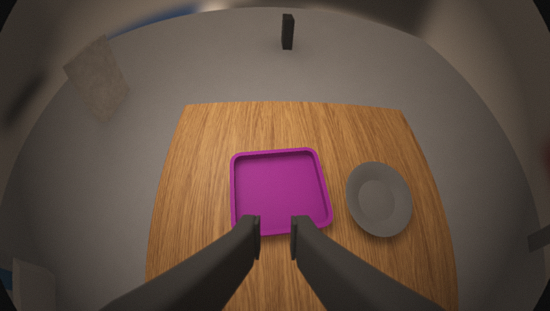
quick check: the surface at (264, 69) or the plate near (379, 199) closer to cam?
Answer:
plate near (379, 199)
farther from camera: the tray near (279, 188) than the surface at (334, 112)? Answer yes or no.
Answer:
no
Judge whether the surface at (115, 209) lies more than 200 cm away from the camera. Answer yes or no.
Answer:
no
